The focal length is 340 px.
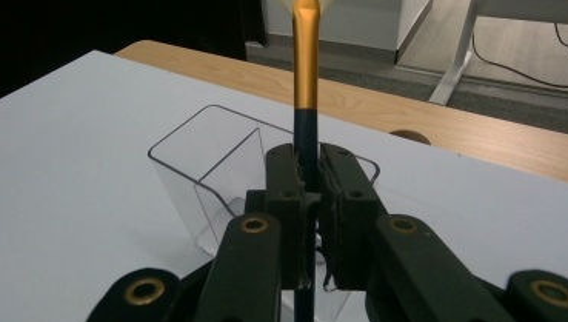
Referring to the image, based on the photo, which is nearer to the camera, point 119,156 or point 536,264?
point 536,264

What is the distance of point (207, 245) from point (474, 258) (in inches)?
7.69

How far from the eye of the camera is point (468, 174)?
0.297 m

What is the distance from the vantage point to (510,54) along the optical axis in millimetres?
1651

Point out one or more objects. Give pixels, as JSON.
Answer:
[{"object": "brush", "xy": [304, 67]}, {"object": "clear plastic organizer", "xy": [203, 165]}]

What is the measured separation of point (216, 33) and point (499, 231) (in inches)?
54.58

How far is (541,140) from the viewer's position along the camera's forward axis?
34.7 cm

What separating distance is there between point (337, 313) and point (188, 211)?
0.119 meters

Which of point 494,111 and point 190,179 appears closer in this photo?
point 190,179

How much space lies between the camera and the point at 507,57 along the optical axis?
163.1 centimetres

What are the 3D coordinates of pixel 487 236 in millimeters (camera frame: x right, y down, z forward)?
(152, 57, 254)

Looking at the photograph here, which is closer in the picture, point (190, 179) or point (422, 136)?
point (190, 179)

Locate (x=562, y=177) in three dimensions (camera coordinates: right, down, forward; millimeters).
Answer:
(255, 15, 311)

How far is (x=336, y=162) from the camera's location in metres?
0.093

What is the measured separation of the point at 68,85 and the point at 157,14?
89.3 centimetres

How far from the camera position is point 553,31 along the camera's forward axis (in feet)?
5.802

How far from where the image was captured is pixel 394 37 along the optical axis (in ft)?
5.265

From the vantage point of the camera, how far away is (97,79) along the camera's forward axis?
0.493 metres
